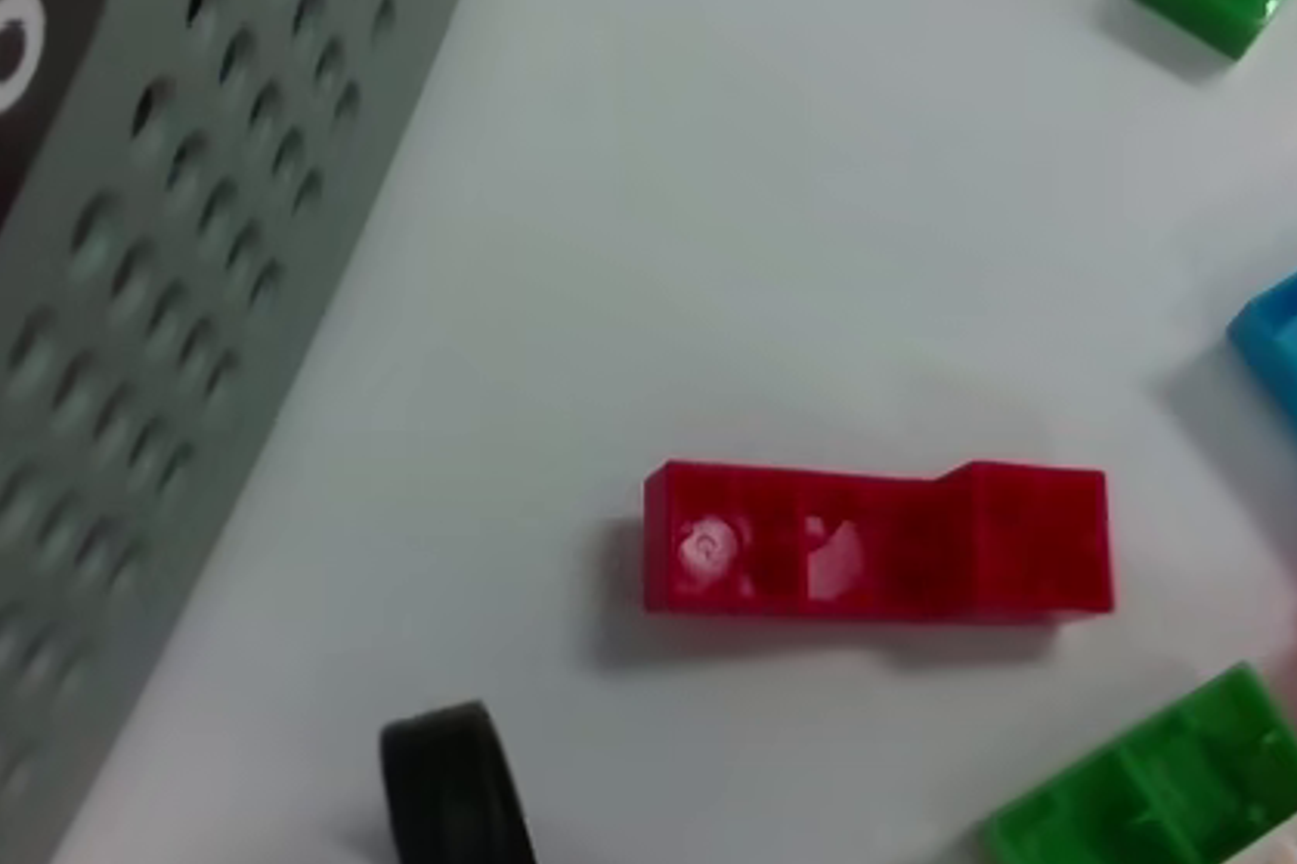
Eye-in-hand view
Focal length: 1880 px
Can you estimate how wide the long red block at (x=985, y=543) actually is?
1.5 centimeters.
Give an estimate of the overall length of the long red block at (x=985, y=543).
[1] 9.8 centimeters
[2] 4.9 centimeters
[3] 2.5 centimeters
2
